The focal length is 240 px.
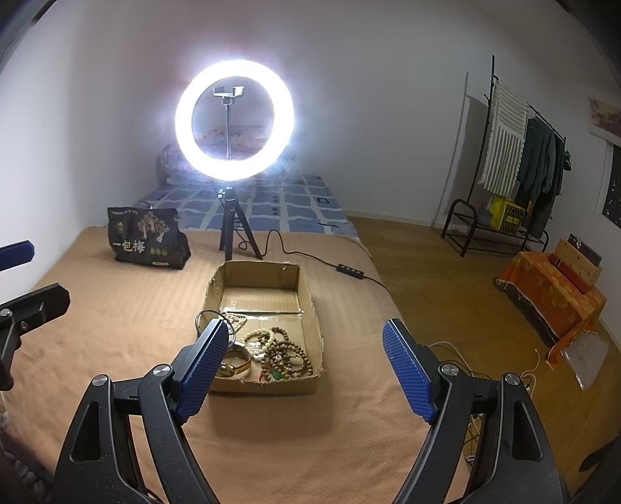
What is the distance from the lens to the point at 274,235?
72.6 centimetres

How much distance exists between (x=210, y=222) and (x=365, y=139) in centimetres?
134.1

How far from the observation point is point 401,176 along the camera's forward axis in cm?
175.9

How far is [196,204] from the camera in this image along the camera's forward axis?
930 mm

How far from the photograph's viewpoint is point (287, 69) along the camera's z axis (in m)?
1.244

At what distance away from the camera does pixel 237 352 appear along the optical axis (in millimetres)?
347

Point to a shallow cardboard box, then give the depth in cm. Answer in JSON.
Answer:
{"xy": [311, 309], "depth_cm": 39.2}

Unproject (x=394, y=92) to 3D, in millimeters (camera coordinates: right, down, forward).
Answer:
(660, -1227, 1374)

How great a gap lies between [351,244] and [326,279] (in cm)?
22.4

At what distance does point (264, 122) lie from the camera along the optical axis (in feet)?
4.355

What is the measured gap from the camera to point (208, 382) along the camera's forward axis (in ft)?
0.279

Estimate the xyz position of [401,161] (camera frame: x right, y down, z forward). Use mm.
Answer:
(761, -767, 1690)

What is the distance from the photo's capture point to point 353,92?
4.512 feet

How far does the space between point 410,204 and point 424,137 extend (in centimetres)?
59.8

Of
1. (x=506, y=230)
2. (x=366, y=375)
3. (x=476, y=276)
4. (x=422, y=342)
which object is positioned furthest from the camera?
(x=506, y=230)

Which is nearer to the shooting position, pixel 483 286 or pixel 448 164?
pixel 483 286

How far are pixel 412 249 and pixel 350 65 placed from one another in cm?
139.3

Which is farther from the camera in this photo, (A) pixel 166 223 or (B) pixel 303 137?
(B) pixel 303 137
